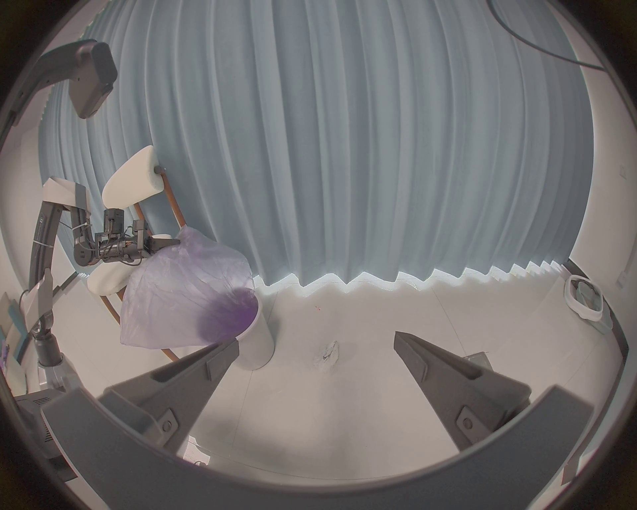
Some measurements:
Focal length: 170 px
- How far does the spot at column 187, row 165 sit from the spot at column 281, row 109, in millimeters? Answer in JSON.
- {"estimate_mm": 485}
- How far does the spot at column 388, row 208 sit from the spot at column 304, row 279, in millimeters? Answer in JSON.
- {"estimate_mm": 518}
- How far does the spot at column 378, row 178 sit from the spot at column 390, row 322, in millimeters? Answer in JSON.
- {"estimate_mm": 573}
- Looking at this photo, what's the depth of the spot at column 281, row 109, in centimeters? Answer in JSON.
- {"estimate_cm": 45.0}
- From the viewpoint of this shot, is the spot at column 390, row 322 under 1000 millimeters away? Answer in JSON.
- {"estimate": true}
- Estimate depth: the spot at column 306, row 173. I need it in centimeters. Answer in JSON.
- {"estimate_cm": 61.3}
